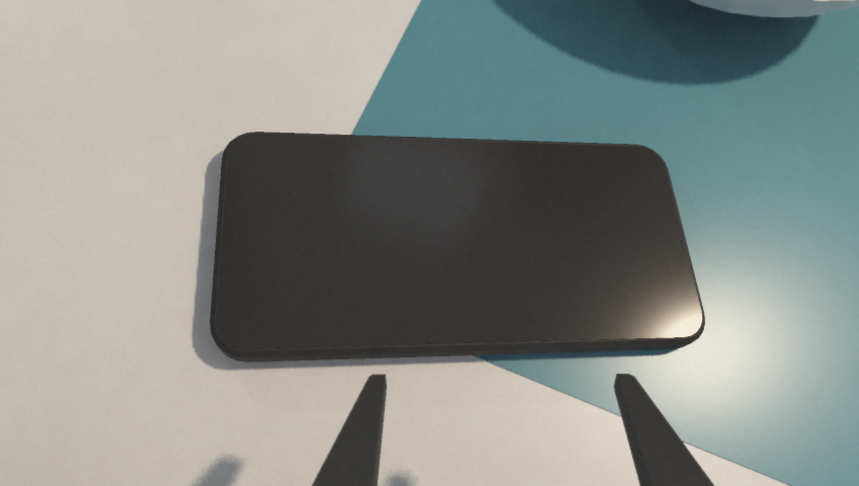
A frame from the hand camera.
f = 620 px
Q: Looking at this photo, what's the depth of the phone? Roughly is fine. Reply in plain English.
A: Around 181 mm.
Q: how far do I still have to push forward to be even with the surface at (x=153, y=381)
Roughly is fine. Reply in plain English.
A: The surface at (x=153, y=381) is 21 mm ahead.
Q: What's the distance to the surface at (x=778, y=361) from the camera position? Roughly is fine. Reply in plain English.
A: It's roughly 194 mm from the lens.
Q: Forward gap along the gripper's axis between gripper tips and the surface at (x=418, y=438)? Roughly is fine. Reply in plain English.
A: 17 mm.
